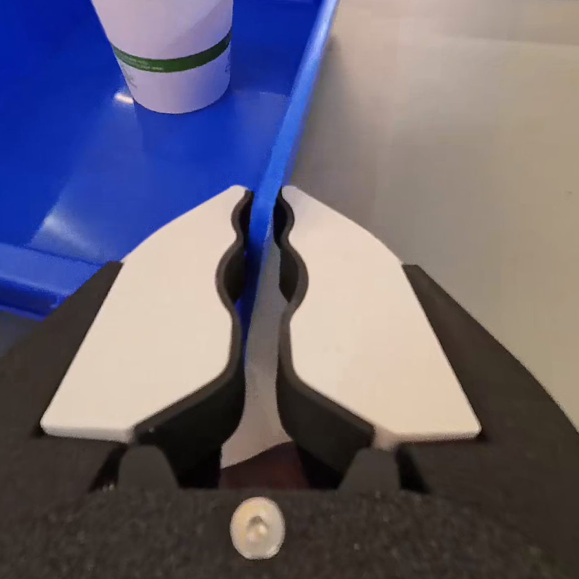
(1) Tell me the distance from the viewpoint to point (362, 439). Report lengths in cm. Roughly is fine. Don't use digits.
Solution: Seven centimetres.
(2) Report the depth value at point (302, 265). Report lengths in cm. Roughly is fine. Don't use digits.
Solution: Nine centimetres.
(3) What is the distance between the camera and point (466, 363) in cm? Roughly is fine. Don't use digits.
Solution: Eight centimetres.
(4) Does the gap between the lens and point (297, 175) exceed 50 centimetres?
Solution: Nope.
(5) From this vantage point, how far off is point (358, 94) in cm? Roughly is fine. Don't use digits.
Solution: Twenty-seven centimetres.
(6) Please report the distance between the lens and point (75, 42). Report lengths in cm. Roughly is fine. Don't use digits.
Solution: Twenty-seven centimetres.
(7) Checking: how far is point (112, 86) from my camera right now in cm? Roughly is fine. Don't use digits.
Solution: Twenty-five centimetres.
